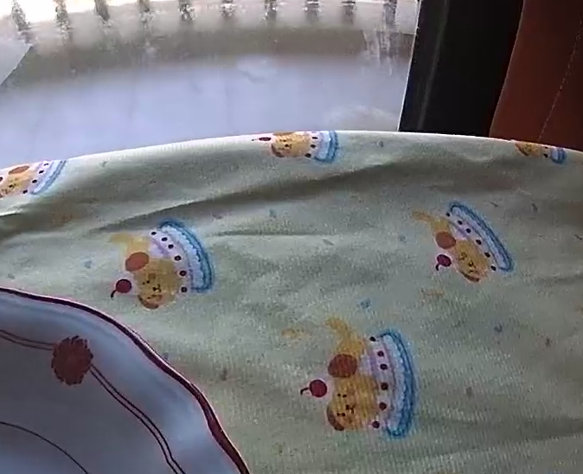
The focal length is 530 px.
[INFO] the spot at pixel [310, 234] distance from viewpoint: 0.20 meters.
[INFO] sensor-to-spot at pixel [117, 211] distance: 0.20 meters.
[INFO] more remote of the spot at pixel [95, 272] and the spot at pixel [507, 181]: The spot at pixel [507, 181].
[INFO] depth of the spot at pixel [156, 150]: 0.22 meters.
